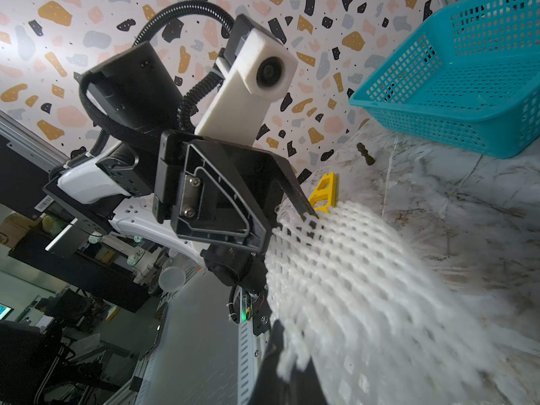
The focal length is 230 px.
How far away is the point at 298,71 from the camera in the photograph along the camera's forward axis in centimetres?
62.0

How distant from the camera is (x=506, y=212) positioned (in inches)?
9.76

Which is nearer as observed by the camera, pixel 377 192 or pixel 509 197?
pixel 509 197

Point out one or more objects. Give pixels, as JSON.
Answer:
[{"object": "net", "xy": [297, 227]}]

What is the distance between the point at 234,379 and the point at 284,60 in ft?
1.511

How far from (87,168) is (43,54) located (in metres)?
0.459

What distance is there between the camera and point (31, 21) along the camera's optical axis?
1.781 ft

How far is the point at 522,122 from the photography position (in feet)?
0.782

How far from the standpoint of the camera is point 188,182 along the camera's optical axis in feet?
0.481

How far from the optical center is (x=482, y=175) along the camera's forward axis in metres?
0.293

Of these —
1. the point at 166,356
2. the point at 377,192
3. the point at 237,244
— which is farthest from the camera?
the point at 166,356

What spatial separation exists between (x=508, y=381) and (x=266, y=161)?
0.268 metres

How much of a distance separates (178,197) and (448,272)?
0.998ft

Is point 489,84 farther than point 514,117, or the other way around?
point 489,84

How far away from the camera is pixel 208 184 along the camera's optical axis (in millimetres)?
149

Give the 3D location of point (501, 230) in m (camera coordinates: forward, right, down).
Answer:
(0.241, 0.267, 0.030)

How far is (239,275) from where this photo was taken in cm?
44.4

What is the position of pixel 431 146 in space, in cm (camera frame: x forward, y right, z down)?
(39.0, 29.3, -9.5)
